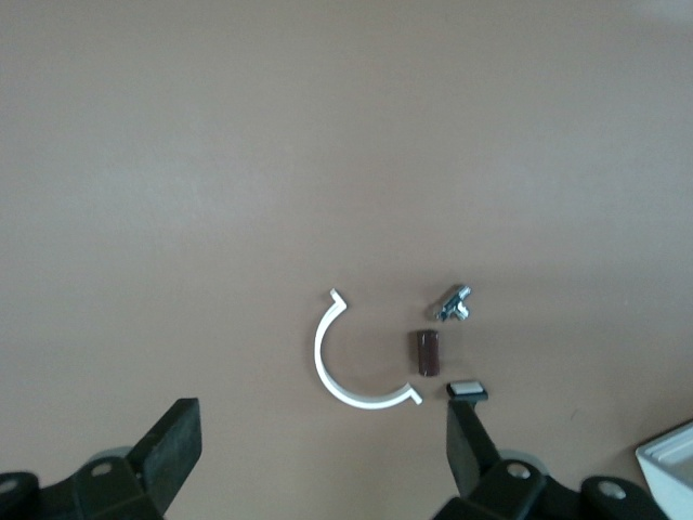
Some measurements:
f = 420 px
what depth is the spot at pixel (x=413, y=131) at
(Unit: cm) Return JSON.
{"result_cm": 57.4}
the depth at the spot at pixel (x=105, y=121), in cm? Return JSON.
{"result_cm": 54.0}
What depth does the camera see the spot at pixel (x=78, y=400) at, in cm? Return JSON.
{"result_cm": 56.9}
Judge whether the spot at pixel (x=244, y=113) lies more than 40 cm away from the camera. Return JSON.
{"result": true}
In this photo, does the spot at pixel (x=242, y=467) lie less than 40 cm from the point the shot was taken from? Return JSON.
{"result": false}
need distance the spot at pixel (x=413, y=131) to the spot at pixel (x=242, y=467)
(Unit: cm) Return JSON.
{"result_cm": 52.9}
